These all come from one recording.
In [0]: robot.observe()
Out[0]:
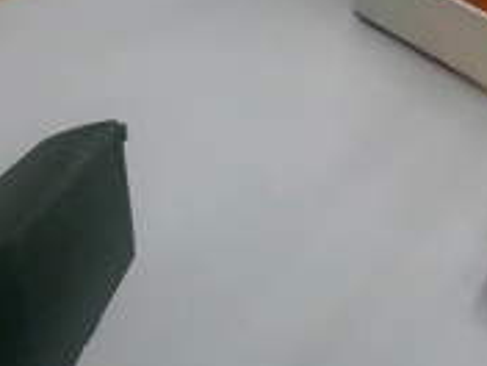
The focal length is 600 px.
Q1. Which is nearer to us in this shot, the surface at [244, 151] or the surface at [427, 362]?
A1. The surface at [427, 362]

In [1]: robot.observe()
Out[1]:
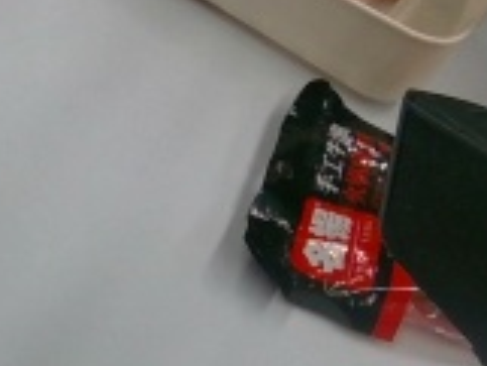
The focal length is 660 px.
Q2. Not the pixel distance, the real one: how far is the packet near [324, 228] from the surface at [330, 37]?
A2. 10 centimetres

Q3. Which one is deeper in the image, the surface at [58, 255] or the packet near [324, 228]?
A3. The packet near [324, 228]

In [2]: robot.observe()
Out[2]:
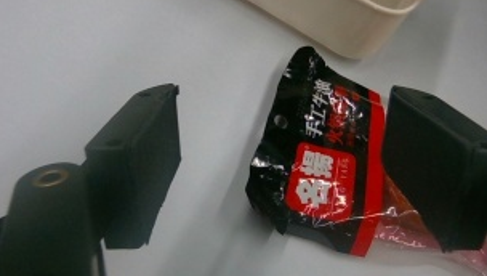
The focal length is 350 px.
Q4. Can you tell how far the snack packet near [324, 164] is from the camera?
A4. 18 centimetres

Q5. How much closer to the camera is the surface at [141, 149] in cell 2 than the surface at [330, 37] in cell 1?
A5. 25 centimetres

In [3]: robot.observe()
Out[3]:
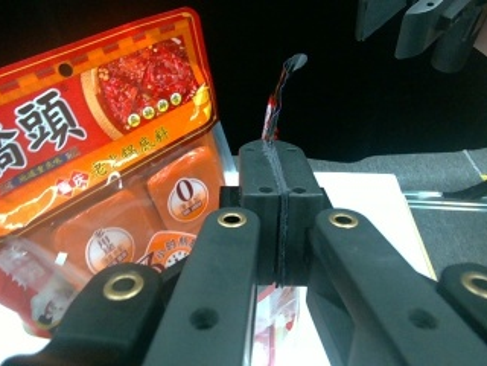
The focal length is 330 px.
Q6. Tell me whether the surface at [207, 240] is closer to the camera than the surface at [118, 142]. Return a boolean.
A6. True

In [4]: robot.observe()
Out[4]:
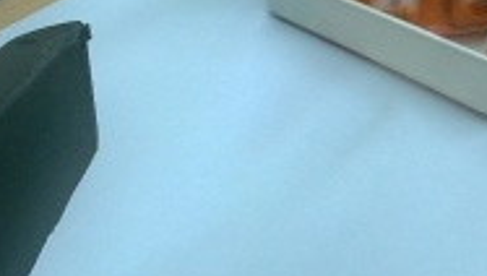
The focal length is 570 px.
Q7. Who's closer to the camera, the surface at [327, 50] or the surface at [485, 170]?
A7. The surface at [485, 170]

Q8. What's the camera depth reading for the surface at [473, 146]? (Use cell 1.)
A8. 9 centimetres

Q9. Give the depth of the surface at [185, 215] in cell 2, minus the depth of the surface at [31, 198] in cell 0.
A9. 8 centimetres

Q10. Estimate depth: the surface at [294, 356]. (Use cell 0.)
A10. 24 centimetres

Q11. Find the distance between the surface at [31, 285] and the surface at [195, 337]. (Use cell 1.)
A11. 6 centimetres

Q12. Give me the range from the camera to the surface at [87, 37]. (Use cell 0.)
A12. 37 centimetres

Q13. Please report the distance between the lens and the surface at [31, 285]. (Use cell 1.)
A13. 23 centimetres

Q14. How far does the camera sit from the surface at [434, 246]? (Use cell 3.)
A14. 116 centimetres

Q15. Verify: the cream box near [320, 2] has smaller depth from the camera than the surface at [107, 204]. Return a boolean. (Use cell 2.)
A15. False

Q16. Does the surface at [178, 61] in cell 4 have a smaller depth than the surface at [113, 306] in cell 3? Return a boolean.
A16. False

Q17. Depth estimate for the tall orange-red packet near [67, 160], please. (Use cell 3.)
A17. 20 centimetres

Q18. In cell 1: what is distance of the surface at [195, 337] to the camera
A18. 24 centimetres

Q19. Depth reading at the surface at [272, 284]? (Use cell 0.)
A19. 26 centimetres

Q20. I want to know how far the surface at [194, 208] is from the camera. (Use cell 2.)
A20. 16 centimetres

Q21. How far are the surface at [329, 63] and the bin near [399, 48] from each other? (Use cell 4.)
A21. 6 centimetres

